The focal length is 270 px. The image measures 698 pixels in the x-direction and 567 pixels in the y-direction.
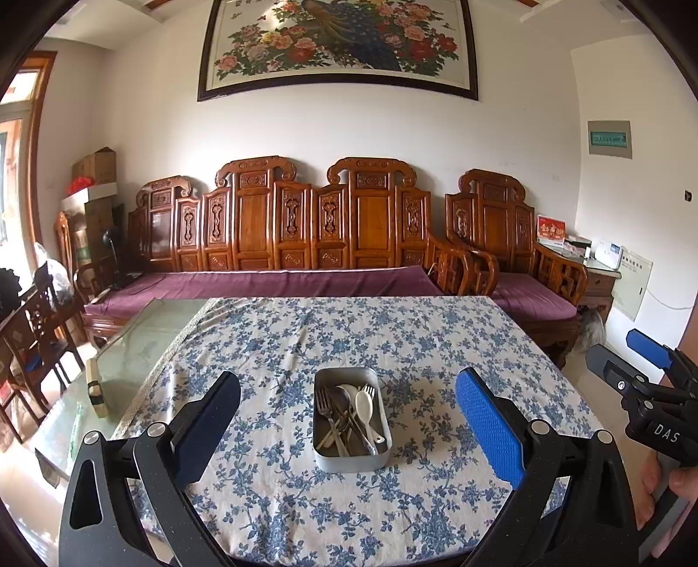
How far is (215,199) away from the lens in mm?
1453

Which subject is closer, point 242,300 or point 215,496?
point 215,496

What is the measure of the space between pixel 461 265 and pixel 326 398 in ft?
3.028

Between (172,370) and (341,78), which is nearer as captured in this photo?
(172,370)

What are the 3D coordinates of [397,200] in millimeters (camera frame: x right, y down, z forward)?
(282, -562, 1477)

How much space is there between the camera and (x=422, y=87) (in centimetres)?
122.4

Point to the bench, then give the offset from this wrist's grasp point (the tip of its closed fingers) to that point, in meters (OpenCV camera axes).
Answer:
(385, 282), offset (0.189, -0.108, 1.222)

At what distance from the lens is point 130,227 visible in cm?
143.5

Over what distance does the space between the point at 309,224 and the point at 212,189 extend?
0.704 metres

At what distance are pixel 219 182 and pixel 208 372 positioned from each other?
132.4 cm

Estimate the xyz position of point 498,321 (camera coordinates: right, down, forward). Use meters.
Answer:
(0.502, 0.081, 0.799)

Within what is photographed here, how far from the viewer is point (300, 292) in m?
1.233

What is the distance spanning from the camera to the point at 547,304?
1.094m

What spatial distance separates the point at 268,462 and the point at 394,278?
1.146 m

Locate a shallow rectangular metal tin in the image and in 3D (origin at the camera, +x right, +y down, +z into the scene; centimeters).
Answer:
(351, 418), at (0.5, 22.1, 45.3)

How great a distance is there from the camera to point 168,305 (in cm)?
85.7

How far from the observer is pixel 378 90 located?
1257 mm

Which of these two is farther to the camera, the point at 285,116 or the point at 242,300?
the point at 285,116

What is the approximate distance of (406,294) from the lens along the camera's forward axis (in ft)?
4.045
